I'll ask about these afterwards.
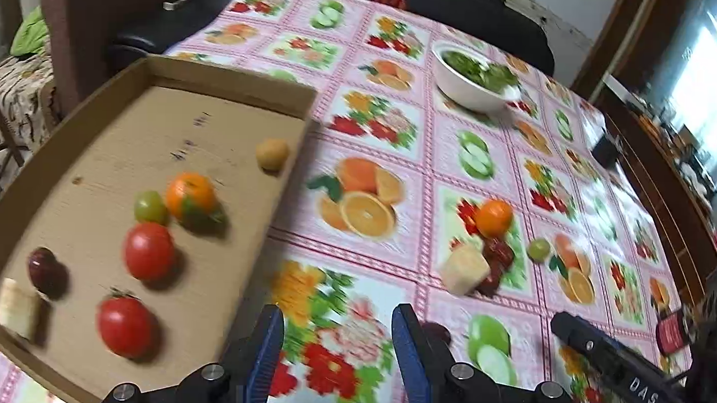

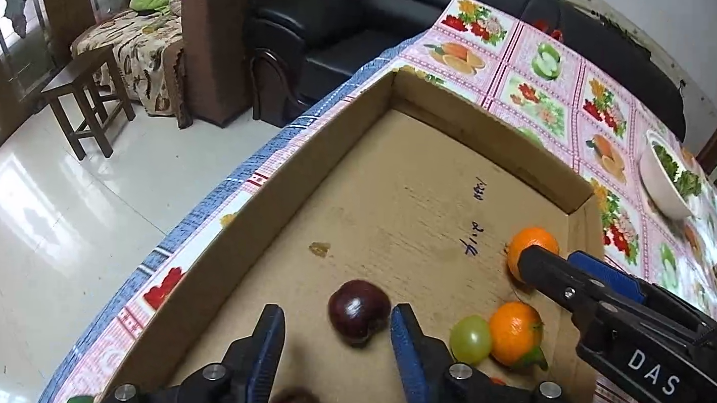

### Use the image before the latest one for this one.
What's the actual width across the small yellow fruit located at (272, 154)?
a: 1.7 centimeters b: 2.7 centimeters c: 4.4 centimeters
b

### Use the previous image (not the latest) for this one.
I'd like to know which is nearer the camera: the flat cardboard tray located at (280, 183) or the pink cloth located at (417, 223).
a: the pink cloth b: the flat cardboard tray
b

